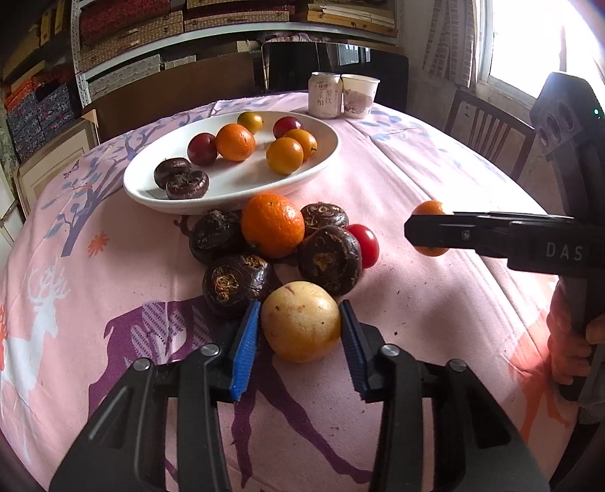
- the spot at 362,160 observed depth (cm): 27.1
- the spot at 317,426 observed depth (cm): 9.3
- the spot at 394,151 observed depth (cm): 29.3
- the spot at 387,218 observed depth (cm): 20.0
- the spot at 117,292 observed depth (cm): 14.3
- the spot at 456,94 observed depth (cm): 56.9
